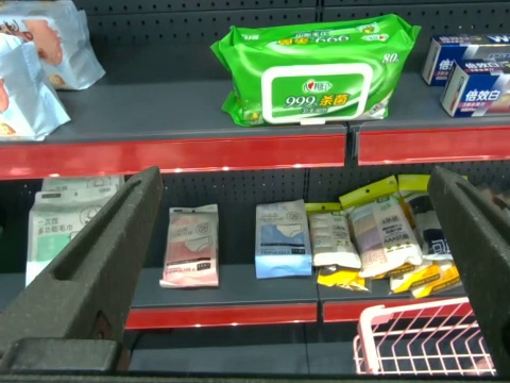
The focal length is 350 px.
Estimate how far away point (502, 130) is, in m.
0.396
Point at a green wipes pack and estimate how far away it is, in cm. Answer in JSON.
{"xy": [316, 70], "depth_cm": 33.8}
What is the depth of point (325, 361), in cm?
96.0
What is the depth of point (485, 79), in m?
0.374
